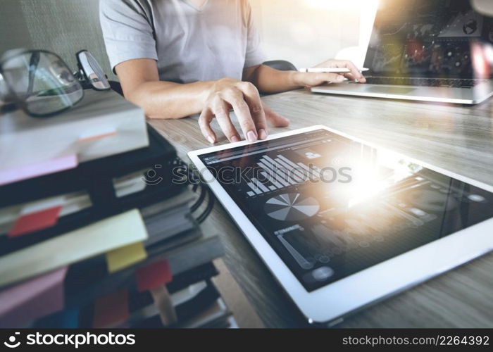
<question>How wide does the hand have to open to take the stylus pen @ (x=329, y=70)?</question>
<answer>9mm</answer>
<question>What's the length of the vector from the laptop keyboard @ (x=424, y=81) to the stylus pen @ (x=329, y=70)?
A: 200mm B: 376mm C: 107mm</question>
<answer>A: 200mm</answer>
<question>Of the stylus pen @ (x=329, y=70) and the digital tablet @ (x=347, y=217), which is a longer way from the camera?
A: the digital tablet B: the stylus pen</question>
<answer>B: the stylus pen</answer>
<question>Can you see whether the laptop keyboard @ (x=424, y=81) or the yellow sticky note @ (x=125, y=256) is farther from the camera?
A: the laptop keyboard B: the yellow sticky note</question>
<answer>A: the laptop keyboard</answer>
<question>distance camera the pink sticky note @ (x=35, y=222)
A: 189mm B: 301mm</question>
<answer>A: 189mm</answer>
